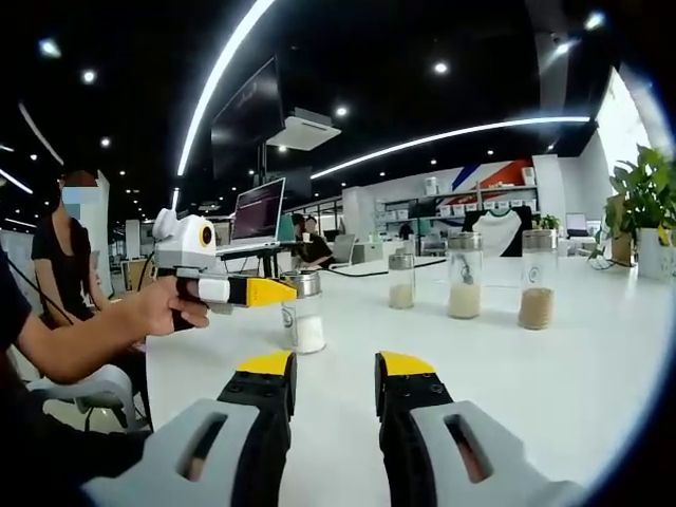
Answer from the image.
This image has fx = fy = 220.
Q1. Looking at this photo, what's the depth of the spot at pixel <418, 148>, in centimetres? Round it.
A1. Its depth is about 438 cm.

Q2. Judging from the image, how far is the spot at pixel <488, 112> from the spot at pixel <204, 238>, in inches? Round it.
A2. 170 in

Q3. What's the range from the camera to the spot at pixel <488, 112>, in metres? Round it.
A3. 2.55 m or so.

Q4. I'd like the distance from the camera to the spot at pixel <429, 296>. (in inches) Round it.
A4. Roughly 16 in from the viewpoint.

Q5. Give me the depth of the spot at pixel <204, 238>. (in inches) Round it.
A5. Close to 9 in.

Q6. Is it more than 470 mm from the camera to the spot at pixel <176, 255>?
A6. No.

